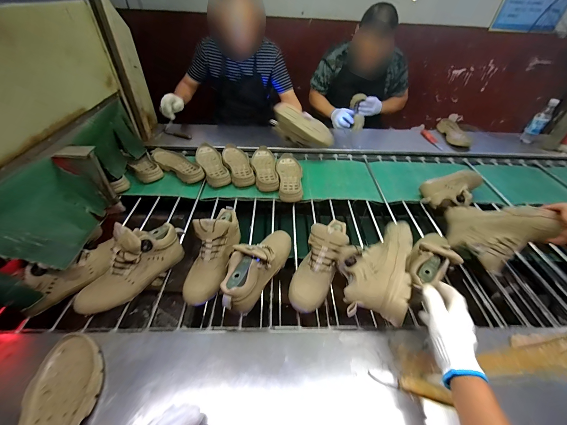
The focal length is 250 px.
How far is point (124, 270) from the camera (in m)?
0.557
